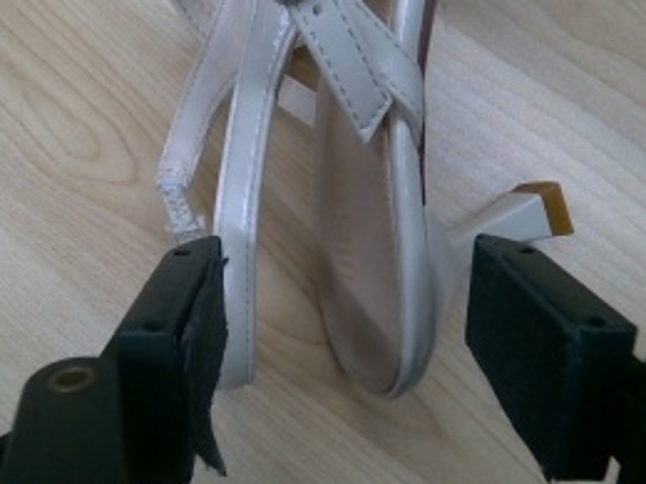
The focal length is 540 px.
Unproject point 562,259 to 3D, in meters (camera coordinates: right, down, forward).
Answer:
(0.072, 0.005, 0.166)

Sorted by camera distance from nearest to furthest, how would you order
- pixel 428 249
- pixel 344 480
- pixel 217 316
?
pixel 217 316
pixel 428 249
pixel 344 480

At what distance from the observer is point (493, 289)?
94 mm

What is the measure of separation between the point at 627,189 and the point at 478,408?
8.1 centimetres

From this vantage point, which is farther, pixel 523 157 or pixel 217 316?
pixel 523 157

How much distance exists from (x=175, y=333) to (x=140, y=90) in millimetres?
116

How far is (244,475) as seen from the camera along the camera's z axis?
0.154m

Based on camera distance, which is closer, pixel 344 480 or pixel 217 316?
pixel 217 316

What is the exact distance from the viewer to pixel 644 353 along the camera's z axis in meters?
0.165

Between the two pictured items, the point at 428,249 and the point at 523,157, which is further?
the point at 523,157

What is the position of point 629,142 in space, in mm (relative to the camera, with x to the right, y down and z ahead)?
(95, -31, 170)

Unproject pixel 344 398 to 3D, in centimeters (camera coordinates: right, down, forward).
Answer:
(0.6, 4.6, 15.7)

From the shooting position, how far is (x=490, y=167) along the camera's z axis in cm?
16.7

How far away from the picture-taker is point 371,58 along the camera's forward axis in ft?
0.325

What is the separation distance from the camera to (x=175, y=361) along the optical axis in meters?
0.068

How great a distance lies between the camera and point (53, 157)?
0.158 m

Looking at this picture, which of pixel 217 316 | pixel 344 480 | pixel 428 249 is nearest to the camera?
pixel 217 316

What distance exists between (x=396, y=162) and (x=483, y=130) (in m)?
0.069

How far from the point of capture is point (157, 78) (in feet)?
0.533

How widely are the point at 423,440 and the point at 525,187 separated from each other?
7.9 centimetres

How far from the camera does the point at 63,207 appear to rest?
157 millimetres

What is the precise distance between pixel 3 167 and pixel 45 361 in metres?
0.059

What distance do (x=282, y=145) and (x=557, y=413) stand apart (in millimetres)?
111
